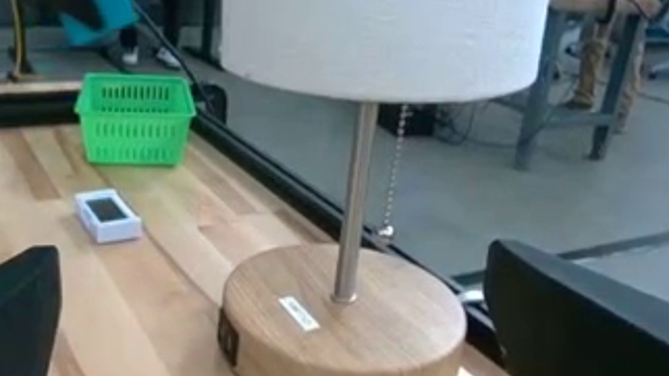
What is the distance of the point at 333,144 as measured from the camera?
11.285 feet

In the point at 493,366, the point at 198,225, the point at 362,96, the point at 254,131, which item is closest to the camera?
the point at 362,96

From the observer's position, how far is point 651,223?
3.046 meters

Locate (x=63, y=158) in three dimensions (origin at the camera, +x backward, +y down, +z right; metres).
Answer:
(-0.627, -0.028, -0.265)

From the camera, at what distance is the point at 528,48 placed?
311 millimetres

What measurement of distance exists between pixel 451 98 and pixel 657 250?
2792 millimetres

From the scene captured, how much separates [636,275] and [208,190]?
230.5cm

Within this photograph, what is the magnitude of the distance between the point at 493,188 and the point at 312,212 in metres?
2.718

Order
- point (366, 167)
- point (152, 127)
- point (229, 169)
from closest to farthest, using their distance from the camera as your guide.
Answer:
point (366, 167) → point (152, 127) → point (229, 169)

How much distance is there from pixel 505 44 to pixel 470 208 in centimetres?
268.8

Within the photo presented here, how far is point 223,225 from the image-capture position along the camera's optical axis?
54.6 cm

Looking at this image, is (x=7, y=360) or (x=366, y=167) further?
(x=366, y=167)

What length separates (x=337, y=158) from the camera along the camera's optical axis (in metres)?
3.245

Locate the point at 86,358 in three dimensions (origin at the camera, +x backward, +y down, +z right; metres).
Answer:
(-0.363, 0.096, -0.139)

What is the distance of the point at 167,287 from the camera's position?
44.6cm

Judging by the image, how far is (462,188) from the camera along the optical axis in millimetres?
3155

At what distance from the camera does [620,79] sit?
11.784ft

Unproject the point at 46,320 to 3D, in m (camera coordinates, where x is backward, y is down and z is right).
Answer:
(-0.095, 0.020, -0.042)

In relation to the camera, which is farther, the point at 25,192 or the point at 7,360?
the point at 25,192

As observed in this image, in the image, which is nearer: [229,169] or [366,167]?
[366,167]

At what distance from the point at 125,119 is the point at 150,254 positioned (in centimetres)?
18.2

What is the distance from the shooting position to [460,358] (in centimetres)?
38.3

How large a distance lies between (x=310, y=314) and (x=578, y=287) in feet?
0.972
